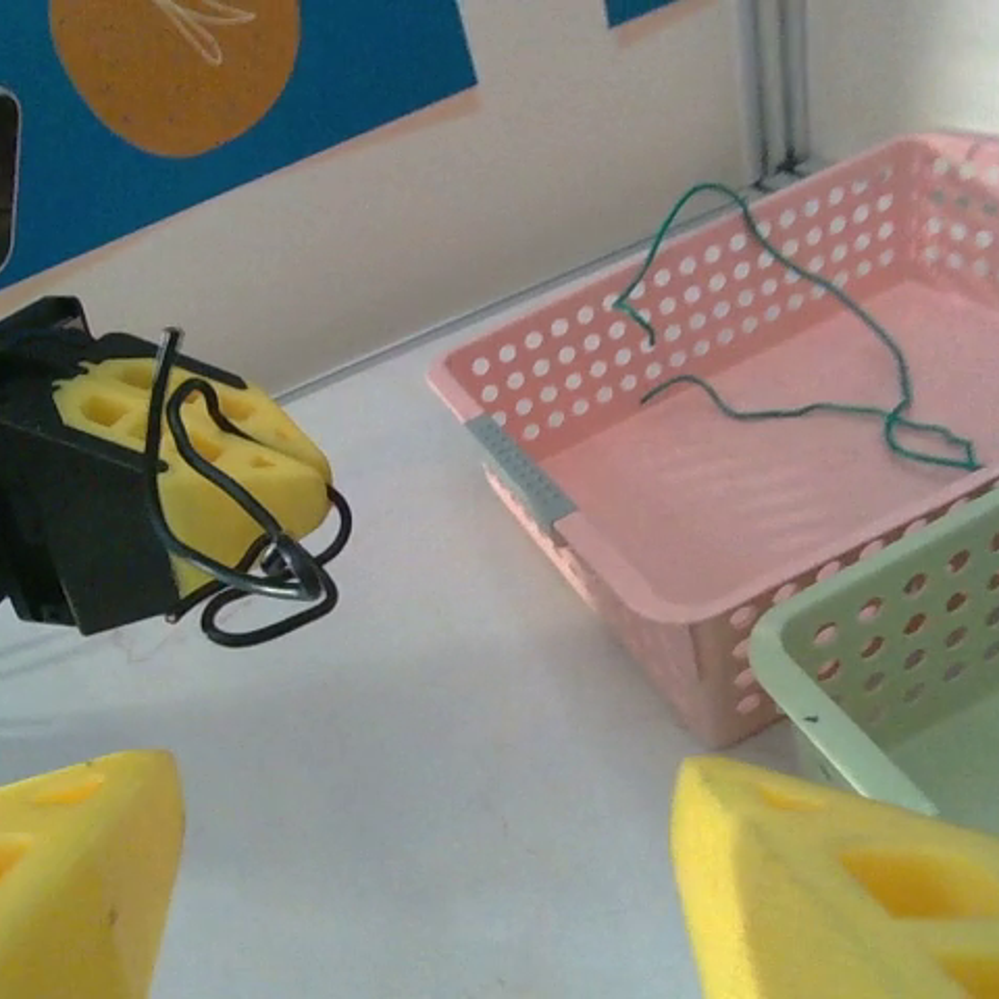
Would the pale green basket at [925, 671] have to move rightward in the picture to reach its centre? No
Which edge of the photo, left or right, is the pale green basket at [925, 671] farther from? Left
If air were blown at the pink basket at [689, 519] from the outside inward toward the photo's middle, which way would the pink basket at [689, 519] be pushed, left or right? Left
